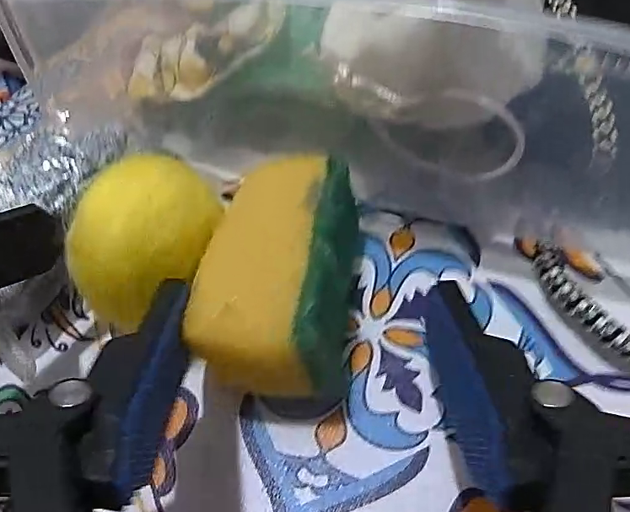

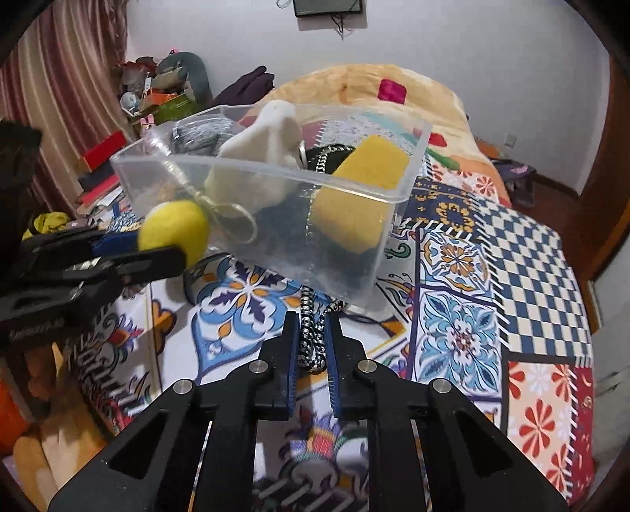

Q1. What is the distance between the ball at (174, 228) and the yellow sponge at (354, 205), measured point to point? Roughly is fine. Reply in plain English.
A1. The segment joining the ball at (174, 228) and the yellow sponge at (354, 205) has a length of 10 cm.

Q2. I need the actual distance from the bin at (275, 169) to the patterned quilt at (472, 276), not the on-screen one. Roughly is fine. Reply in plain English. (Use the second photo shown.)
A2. Going straight from the bin at (275, 169) to the patterned quilt at (472, 276) covers 16 cm.

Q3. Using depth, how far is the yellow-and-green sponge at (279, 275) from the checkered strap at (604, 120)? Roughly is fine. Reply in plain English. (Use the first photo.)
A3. The direct distance between the yellow-and-green sponge at (279, 275) and the checkered strap at (604, 120) works out to 8 cm.

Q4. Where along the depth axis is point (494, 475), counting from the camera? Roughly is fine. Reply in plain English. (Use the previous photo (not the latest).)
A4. Point (494, 475) is at a depth of 7 cm.

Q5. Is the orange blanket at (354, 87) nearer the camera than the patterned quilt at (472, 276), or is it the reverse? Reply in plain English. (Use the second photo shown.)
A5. Measured from the camera, the closer of the orange blanket at (354, 87) and the patterned quilt at (472, 276) is the patterned quilt.

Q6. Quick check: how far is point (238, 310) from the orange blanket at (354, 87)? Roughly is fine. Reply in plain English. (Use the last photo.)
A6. The Euclidean distance from point (238, 310) to the orange blanket at (354, 87) measures 75 cm.

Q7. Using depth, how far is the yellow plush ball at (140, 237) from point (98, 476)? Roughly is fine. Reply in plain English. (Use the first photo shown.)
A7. The distance of the yellow plush ball at (140, 237) from point (98, 476) is about 6 cm.

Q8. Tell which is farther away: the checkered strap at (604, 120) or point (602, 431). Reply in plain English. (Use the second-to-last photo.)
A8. Between the checkered strap at (604, 120) and point (602, 431), the more distant from the lens is the checkered strap at (604, 120).

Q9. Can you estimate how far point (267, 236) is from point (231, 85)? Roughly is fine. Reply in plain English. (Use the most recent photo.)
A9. Measured point to point, point (231, 85) and point (267, 236) are 107 cm apart.

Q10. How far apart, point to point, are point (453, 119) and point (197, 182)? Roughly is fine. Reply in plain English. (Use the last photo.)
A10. The straight-line distance between point (453, 119) and point (197, 182) is 78 cm.

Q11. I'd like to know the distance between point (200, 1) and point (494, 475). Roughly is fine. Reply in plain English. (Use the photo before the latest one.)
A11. Going straight from point (200, 1) to point (494, 475) covers 12 cm.

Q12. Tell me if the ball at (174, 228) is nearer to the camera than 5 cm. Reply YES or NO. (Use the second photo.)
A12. NO

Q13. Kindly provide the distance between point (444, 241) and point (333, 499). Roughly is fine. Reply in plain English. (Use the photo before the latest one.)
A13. Going straight from point (444, 241) to point (333, 499) covers 8 cm.

